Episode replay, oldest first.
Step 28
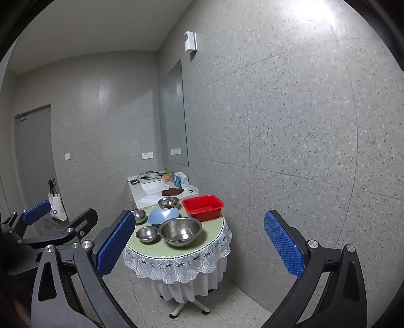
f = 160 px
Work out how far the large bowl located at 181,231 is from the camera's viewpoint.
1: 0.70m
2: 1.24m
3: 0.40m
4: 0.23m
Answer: 1
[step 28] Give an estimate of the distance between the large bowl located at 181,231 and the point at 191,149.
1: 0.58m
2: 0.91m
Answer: 2
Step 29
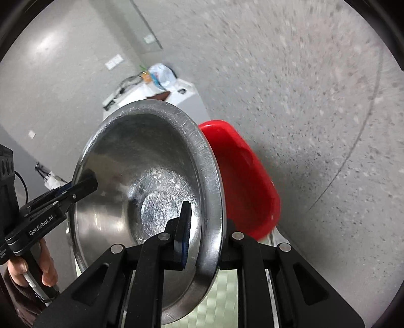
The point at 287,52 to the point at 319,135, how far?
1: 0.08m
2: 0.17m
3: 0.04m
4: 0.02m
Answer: 2
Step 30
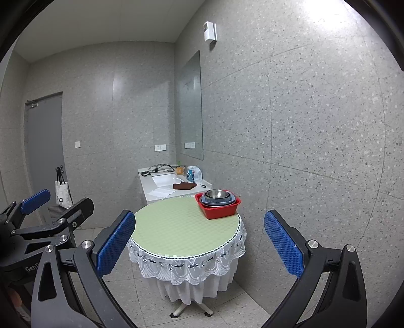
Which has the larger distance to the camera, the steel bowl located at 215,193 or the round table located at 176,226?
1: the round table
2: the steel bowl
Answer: 2
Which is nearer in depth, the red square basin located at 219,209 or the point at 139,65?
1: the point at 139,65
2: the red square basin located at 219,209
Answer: 2
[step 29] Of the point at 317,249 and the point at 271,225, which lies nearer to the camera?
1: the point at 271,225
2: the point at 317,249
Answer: 1
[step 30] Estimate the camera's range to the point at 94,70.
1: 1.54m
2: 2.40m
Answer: 1
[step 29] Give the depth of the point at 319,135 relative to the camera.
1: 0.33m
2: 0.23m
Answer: 2
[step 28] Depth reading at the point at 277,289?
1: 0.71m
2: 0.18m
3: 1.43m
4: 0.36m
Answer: 1
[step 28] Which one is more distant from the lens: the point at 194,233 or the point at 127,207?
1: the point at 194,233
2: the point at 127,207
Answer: 2
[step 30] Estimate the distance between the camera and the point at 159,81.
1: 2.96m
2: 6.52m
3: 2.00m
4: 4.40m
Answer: 3
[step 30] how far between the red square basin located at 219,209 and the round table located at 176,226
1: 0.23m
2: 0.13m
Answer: 1
